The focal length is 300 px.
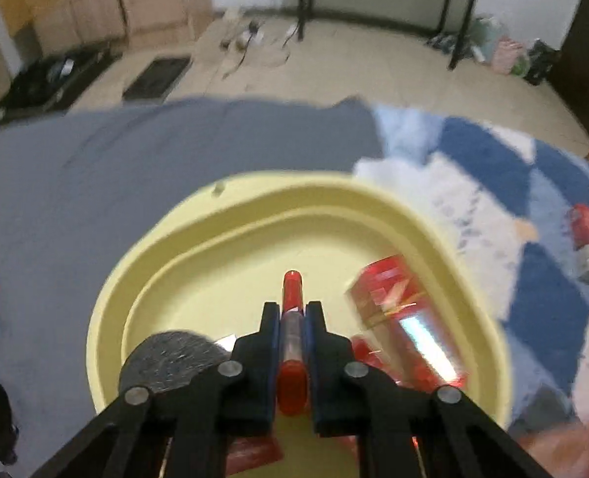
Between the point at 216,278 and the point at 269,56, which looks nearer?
the point at 216,278

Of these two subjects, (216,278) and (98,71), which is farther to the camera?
(98,71)

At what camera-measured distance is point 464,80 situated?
1250 mm

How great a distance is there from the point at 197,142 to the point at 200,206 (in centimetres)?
11.8

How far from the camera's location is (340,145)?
0.279 metres

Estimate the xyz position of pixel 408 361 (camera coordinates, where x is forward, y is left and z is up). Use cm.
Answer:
(14.4, -6.2, -6.6)

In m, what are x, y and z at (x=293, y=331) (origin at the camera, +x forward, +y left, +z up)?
(0.108, 0.000, -0.034)

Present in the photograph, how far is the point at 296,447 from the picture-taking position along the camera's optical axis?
0.157 meters

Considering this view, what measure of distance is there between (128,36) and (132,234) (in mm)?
1653

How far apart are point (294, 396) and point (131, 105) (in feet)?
1.193

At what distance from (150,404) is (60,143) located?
0.362 metres

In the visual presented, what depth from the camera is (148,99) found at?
38.99 inches

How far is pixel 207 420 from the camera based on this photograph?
0.060 metres

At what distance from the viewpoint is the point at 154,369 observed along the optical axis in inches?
4.69

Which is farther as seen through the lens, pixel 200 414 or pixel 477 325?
pixel 477 325

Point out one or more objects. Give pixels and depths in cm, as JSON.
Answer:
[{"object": "yellow basin", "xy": [243, 225], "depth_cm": 20.5}, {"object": "red lighter", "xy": [293, 354], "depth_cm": 9.6}]

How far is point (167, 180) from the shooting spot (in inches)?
10.05

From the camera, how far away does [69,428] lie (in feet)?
0.485
